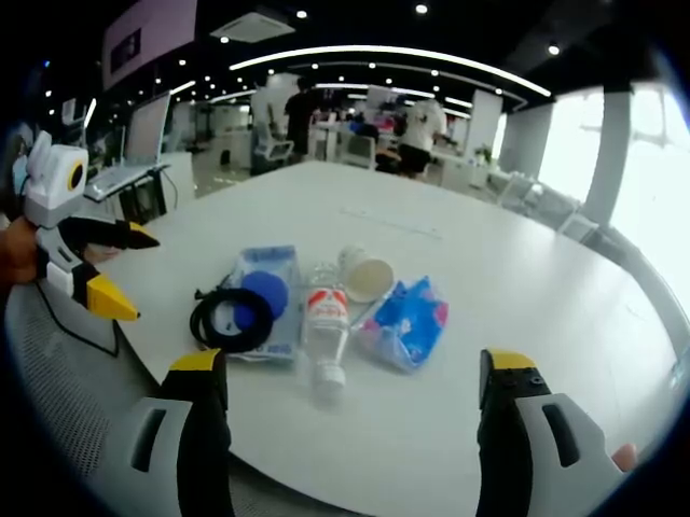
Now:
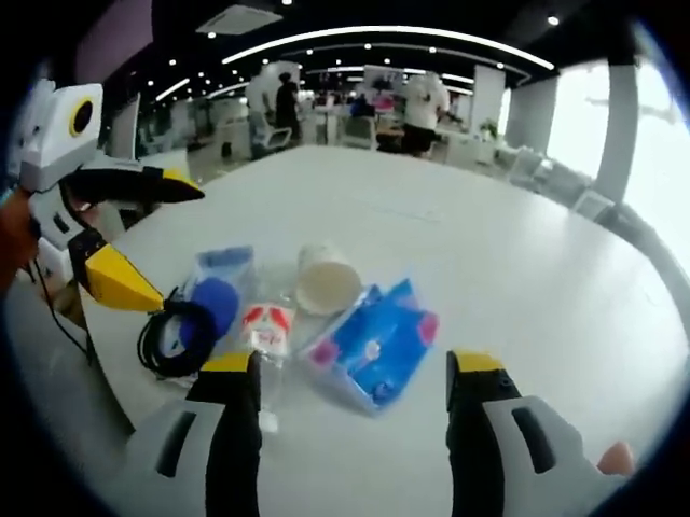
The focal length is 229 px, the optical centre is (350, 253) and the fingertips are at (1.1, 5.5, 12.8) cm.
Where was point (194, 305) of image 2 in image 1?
[247, 291]
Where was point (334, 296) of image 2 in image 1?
[373, 288]
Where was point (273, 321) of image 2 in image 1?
[336, 300]
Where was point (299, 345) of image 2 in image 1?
[350, 321]
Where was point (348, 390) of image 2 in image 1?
[393, 353]
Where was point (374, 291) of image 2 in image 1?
[399, 286]
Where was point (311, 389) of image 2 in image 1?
[361, 355]
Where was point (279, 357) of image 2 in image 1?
[345, 326]
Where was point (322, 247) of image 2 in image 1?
[360, 249]
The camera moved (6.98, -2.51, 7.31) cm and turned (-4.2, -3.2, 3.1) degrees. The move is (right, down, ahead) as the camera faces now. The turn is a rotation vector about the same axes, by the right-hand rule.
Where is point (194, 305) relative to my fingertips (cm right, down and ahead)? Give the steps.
Match in image 1: (247, 291)
Lens distortion: too large to triangulate
Estimated depth ≈ 22.9 cm
Right of the camera ≈ -19.1 cm
Down from the camera ≈ 6.3 cm
From the fingertips = (right, down, depth) − fingertips = (-19.1, 6.3, 22.9) − (1.1, 5.5, 12.8) = (-20.2, 0.8, 10.1) cm
Between the fingers? no
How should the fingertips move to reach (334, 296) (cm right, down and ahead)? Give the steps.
Match in image 1: (373, 288)
Lens distortion: small
With the camera's turn undone = (373, 288) rotated by (4.2, 3.2, -3.1) degrees = (387, 270)
Shift in x = 387 − 334 = 53 px
Pixels from centre = 387 − 350 = 37 px
Depth = (focal length × move right − pixels from centre × move ahead) / shift = (229 × 6.98 − 37 × 7.31) / 53 = (1598.42 − 270.47) / 53 = 1327.95 / 53 = 25.1 cm
Right of the camera = (x − centre x) × depth / focal length = (334 − 350) × 25.1 / 229 = -1.8 cm
Down from the camera = (y − centre y) × depth / focal length = (296 − 253) × 25.1 / 229 = 4.7 cm
From the fingertips = (right, down, depth) − fingertips = (-1.8, 4.7, 25.1) − (1.1, 5.5, 12.8) = (-2.9, -0.8, 12.3) cm
Between the fingers? no
